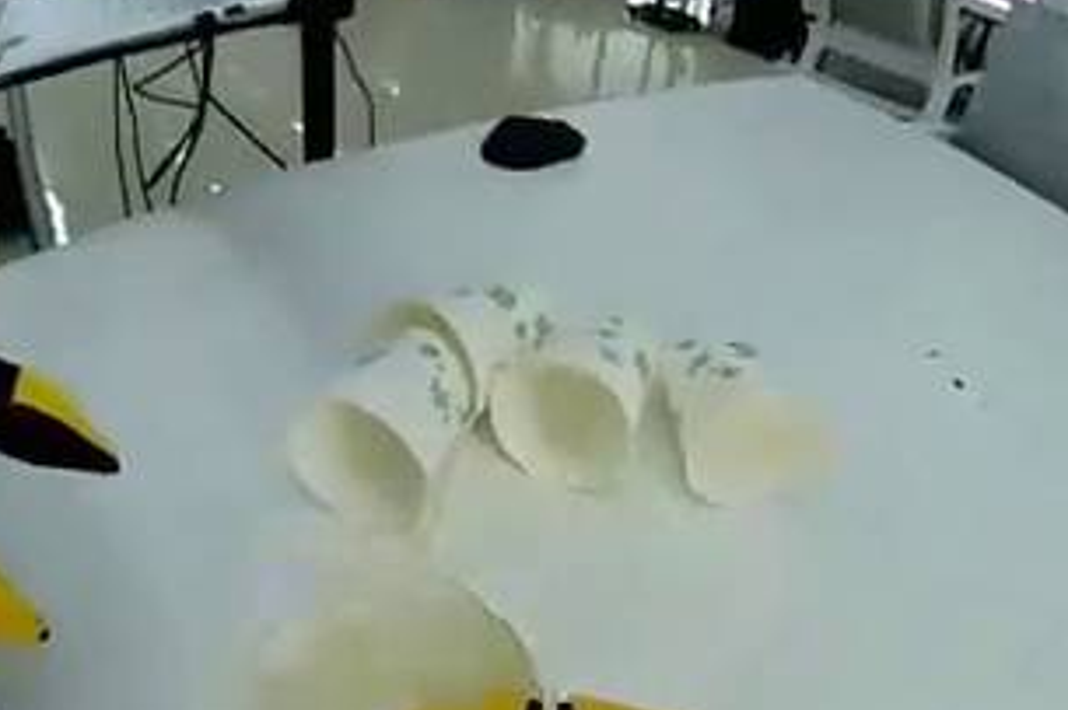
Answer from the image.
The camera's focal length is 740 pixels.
How much jaw opening does the paper cup at column 372, row 442 require?
[a] 0.114m
[b] 0.056m
[c] 0.028m
[d] 0.014m

b

Next: overall length of the paper cup at column 372, row 442.
[a] 0.092m
[b] 0.130m
[c] 0.066m
[d] 0.182m

a

What's the depth to the paper cup at column 372, row 442?
[a] 0.678m
[b] 0.309m
[c] 0.208m
[d] 0.458m

b

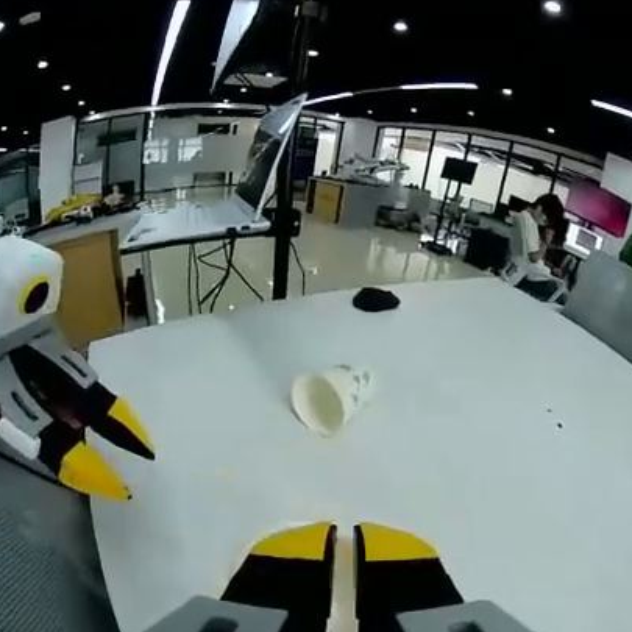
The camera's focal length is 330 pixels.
What's the depth to the paper cup at column 328, row 397?
[a] 0.348m
[b] 0.057m
[c] 0.104m
[d] 0.191m

a

